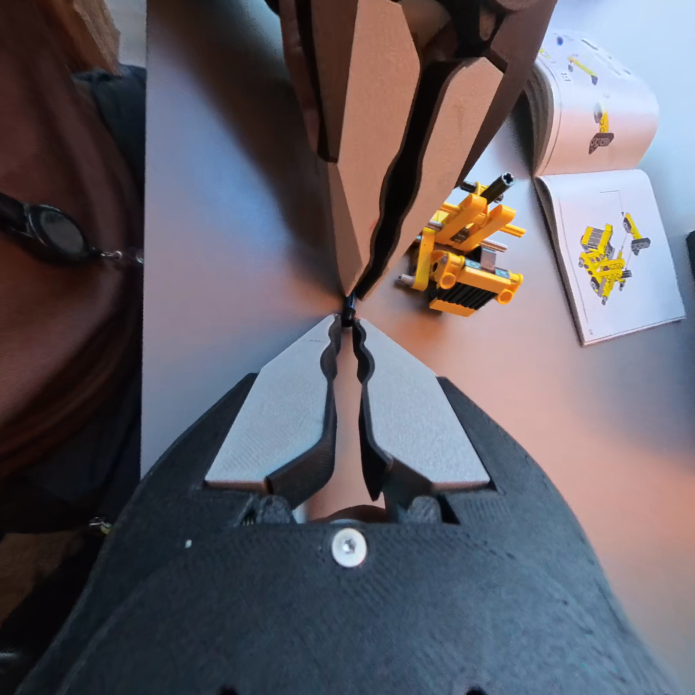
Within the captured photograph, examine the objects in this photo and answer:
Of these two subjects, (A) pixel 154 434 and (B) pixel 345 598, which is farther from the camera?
(A) pixel 154 434

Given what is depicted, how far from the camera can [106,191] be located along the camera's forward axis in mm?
200

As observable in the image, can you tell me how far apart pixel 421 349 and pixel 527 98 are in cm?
20.6

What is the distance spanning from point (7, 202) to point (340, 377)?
0.181 m

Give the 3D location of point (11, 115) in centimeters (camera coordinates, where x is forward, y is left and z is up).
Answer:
(15.7, 18.1, 12.5)

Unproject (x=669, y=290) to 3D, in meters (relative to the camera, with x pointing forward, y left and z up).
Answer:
(0.216, -0.239, 0.042)

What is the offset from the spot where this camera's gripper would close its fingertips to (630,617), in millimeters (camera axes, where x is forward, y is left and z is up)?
(21, -169, -175)

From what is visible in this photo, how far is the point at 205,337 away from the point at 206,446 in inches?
3.20

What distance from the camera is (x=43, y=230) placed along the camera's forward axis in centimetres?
15.4

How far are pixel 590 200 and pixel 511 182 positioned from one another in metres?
0.120

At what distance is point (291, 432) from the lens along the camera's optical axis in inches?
2.97

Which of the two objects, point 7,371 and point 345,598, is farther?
point 7,371

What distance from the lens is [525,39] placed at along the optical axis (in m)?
0.104

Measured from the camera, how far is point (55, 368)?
0.168 meters

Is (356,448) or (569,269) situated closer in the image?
(356,448)

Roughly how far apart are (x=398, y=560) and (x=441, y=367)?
0.129m

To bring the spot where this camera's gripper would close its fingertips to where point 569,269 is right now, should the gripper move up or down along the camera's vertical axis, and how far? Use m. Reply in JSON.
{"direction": "up", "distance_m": 0.038}

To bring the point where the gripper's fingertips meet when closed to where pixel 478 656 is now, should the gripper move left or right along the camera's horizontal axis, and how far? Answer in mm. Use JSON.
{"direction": "right", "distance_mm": 18}

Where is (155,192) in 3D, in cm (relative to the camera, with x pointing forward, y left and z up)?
(14.2, 9.4, 7.6)

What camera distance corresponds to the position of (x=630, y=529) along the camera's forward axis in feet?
0.598

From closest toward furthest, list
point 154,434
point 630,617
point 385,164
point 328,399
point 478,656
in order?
point 478,656 → point 328,399 → point 385,164 → point 154,434 → point 630,617

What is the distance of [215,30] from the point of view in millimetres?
160

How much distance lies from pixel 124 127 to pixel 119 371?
0.232 metres

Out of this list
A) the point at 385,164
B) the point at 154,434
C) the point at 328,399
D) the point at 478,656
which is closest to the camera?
the point at 478,656

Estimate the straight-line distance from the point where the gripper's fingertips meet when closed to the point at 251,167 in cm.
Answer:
9.7

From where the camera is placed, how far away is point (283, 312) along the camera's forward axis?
15.0cm

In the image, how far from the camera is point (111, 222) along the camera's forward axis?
0.200 meters
